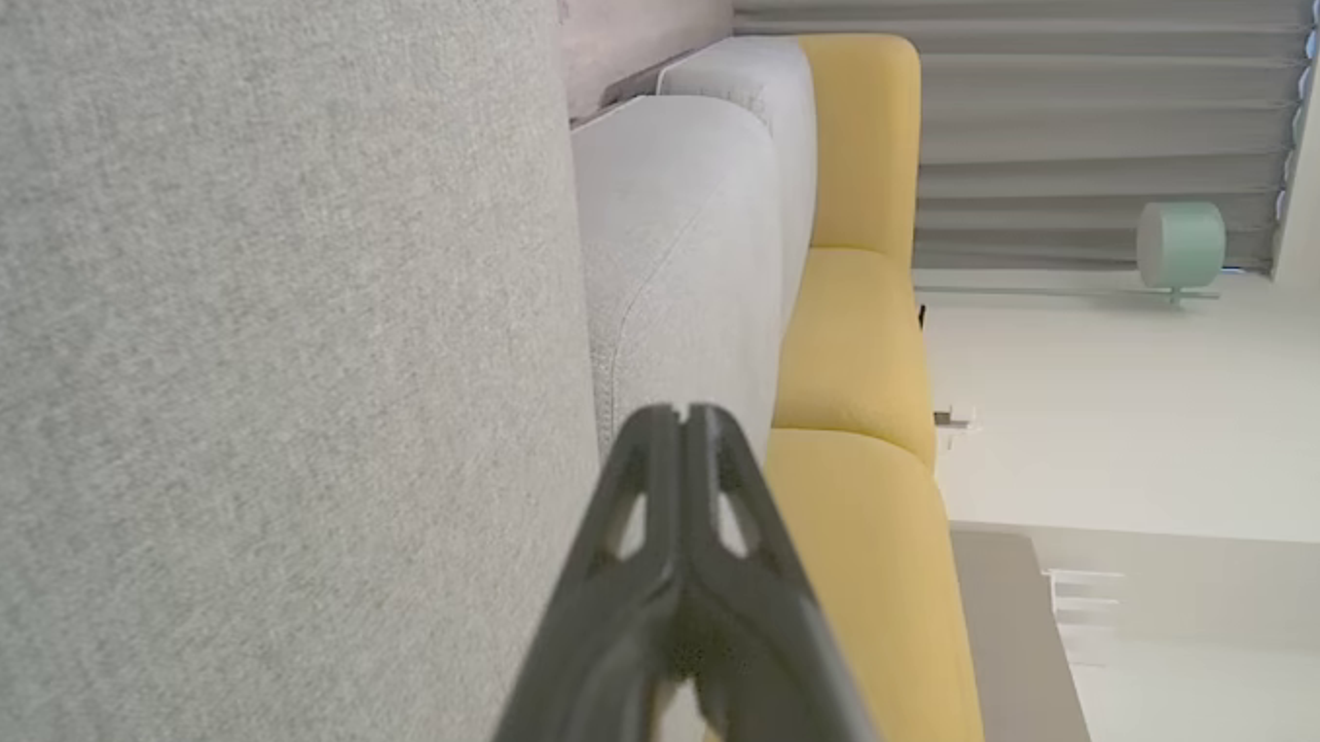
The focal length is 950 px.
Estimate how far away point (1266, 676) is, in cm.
191.9
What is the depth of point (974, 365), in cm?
281.5
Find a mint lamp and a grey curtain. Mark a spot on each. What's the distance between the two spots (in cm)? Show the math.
Mint lamp: at (1180, 244), depth ~ 302.2 cm
Grey curtain: at (1025, 6), depth ~ 332.4 cm
Gap in the image plane ~ 95.4 cm
Depth gap = 332.4 - 302.2 = 30.2 cm
Straight-line distance = sqrt(gap in the image plane**2 + depth gap**2) = sqrt(95.4**2 + 30.2**2) = 100.1 cm
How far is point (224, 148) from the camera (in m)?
0.17
